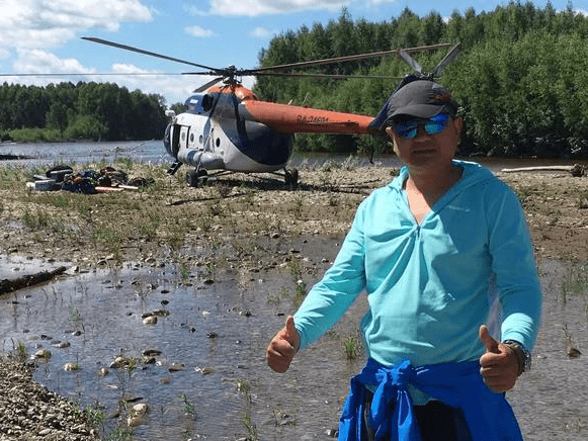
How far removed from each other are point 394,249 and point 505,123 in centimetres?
5604

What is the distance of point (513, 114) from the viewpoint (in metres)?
56.9

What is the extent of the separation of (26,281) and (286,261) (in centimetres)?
431

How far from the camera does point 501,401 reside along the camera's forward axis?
2951 mm

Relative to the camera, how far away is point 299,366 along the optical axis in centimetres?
831

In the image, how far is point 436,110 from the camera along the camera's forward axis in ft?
9.83

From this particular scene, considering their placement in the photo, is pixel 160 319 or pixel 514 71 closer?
pixel 160 319

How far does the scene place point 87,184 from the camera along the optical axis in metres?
23.0

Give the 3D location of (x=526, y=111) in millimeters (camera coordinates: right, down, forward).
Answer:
(16068, -7510, 55498)

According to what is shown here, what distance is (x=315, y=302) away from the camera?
322 centimetres

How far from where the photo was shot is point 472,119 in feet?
201

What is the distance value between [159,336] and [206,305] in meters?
1.54

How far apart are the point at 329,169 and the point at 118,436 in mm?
23642

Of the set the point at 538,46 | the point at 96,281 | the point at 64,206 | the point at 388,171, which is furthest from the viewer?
the point at 538,46

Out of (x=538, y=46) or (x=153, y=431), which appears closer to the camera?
(x=153, y=431)

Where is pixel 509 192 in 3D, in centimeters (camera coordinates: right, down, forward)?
(78, -10, 292)

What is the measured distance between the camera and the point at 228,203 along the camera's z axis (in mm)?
20316

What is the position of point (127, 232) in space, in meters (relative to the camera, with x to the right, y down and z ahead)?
(-3.50, 0.24, 16.77)

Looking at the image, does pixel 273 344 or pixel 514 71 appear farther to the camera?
pixel 514 71

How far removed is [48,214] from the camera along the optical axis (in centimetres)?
1863

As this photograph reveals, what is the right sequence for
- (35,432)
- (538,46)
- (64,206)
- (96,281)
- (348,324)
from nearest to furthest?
(35,432) < (348,324) < (96,281) < (64,206) < (538,46)

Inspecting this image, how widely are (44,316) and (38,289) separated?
5.51ft

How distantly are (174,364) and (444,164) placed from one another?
5948 mm
